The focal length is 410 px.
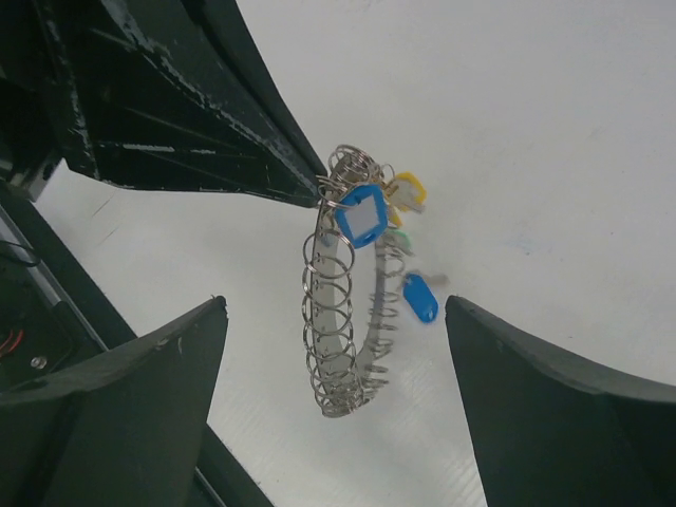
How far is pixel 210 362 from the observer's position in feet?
0.427

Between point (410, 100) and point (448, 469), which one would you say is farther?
point (410, 100)

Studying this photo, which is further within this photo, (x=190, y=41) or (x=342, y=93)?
(x=342, y=93)

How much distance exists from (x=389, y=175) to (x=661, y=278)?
0.816ft

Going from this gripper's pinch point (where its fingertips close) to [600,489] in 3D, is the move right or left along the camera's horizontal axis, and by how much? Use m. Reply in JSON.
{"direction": "right", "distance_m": 0.044}

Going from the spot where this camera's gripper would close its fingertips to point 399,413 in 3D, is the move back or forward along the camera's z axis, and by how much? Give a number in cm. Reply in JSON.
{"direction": "forward", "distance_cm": 18.4}

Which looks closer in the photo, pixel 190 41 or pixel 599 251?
pixel 190 41

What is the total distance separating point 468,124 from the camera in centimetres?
42.0

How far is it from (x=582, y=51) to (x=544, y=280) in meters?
0.259

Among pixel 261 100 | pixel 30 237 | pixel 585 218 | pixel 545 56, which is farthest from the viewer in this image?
pixel 30 237

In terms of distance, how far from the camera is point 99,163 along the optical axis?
0.442 ft

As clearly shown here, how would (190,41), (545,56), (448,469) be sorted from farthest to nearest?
(545,56) → (448,469) → (190,41)

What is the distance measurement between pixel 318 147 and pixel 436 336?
9.30 inches

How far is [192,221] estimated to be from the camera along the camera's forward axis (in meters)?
0.445

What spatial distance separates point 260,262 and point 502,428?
0.333 metres

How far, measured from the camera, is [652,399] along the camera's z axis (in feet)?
0.199

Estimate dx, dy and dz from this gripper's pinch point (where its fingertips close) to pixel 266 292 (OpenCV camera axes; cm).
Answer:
(-6.8, 1.4, 24.7)

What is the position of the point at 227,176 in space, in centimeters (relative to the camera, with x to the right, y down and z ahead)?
(-4.2, -3.1, 15.5)

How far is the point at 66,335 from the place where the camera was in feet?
1.367

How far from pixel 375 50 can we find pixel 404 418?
1.331ft

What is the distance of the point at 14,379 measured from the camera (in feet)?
1.346

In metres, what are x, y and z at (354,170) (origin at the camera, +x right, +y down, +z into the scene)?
(0.006, -0.036, 0.170)

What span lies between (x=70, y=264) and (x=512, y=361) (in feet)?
1.652

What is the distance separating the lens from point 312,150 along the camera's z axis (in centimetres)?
15.4

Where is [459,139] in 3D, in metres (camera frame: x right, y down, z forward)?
(0.122, -0.120, 0.415)

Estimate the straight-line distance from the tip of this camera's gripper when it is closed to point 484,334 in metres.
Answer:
0.056

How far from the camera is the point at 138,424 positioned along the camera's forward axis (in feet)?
0.278
